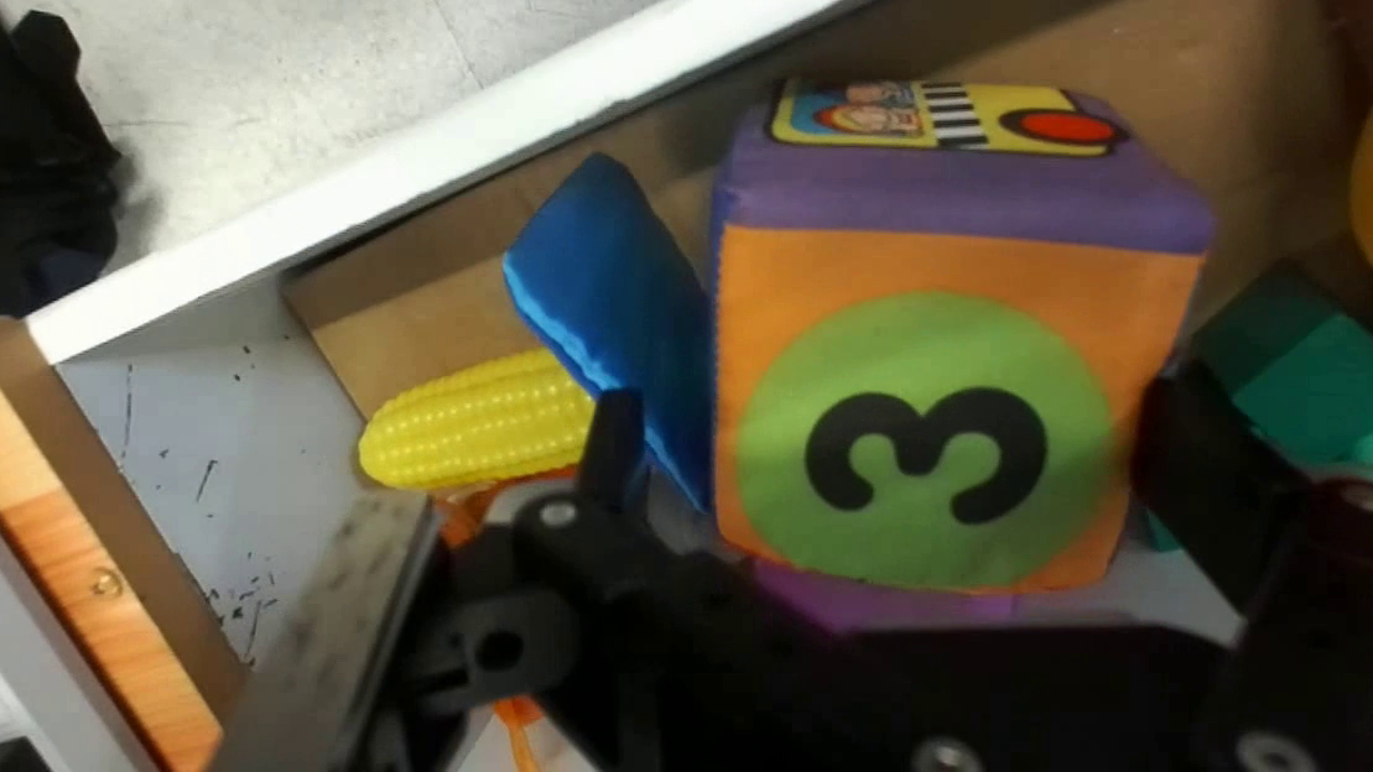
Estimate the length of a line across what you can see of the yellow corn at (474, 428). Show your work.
True size ≈ 3.2 cm
Edge pixels: (460, 370), (489, 484)
Size in the image = √((489 - 460)² + (484 - 370)²) = 118 px
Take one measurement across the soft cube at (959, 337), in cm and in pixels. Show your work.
True size ≈ 7.4 cm
Edge pixels: (716, 327), (1170, 346)
Size in the image = √((1170 - 716)² + (346 - 327)²) = 454 px
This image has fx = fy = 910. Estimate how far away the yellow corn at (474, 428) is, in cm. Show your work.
Distance = focal length · true size / size in the image = 910 · 3.2 / 118 = 24.7 cm
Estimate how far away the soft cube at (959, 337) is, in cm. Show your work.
Distance = focal length · true size / size in the image = 910 · 7.4 / 454 = 14.8 cm
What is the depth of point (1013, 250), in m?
0.143
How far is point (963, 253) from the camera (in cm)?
14.4
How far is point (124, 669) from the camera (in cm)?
20.7
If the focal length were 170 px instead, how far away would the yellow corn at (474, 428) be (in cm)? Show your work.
Distance = focal length · true size / size in the image = 170 · 3.2 / 118 = 4.6 cm
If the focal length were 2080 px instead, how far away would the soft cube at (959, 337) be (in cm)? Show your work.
Distance = focal length · true size / size in the image = 2080 · 7.4 / 454 = 33.9 cm
